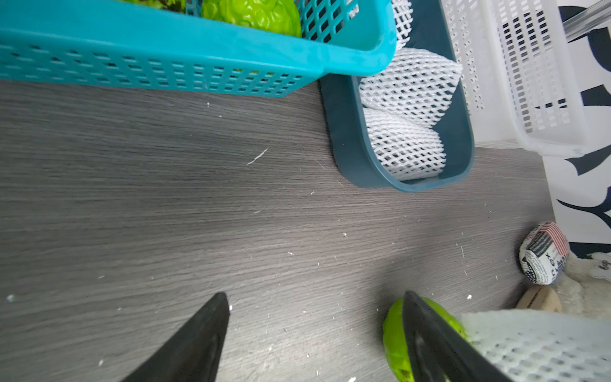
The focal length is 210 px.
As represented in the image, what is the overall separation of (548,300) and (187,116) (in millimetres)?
544

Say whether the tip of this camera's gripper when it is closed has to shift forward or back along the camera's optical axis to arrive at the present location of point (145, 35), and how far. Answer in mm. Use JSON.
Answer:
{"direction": "back", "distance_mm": 24}

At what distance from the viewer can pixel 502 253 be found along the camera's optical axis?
0.356 metres

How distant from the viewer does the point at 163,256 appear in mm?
148

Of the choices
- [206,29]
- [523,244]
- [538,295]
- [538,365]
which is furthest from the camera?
[523,244]

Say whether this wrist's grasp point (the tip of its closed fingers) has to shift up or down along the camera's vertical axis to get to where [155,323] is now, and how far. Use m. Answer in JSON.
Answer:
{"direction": "down", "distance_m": 0.036}

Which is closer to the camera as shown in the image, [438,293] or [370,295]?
[370,295]

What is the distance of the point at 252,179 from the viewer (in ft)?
0.608

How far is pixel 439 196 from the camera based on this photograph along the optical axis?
0.302m

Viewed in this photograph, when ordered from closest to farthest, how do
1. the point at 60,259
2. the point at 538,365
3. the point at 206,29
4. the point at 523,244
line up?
1. the point at 206,29
2. the point at 60,259
3. the point at 538,365
4. the point at 523,244

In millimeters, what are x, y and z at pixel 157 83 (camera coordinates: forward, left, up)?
(146, 105, 64)

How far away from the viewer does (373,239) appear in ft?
0.771

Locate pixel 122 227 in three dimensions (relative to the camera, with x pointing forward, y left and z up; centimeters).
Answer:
(14.1, 12.5, -2.7)

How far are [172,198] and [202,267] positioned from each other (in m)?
0.052

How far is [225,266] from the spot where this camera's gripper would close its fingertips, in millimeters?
96

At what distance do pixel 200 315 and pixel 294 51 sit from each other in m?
0.109

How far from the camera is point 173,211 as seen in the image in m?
0.155

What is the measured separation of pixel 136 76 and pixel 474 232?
42.9 cm

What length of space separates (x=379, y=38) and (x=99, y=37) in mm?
133

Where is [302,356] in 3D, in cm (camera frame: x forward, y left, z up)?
(18.1, 0.7, -13.7)

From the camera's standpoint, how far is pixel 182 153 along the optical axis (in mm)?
163

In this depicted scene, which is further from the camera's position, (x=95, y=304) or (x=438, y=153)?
(x=438, y=153)

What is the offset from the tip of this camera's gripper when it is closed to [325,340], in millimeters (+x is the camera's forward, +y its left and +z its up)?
(97, -13, -82)

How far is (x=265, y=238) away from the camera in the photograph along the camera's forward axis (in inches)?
7.17

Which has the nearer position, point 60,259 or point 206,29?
point 206,29

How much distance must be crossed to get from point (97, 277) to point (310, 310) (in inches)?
6.03

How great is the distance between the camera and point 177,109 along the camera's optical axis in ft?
0.546
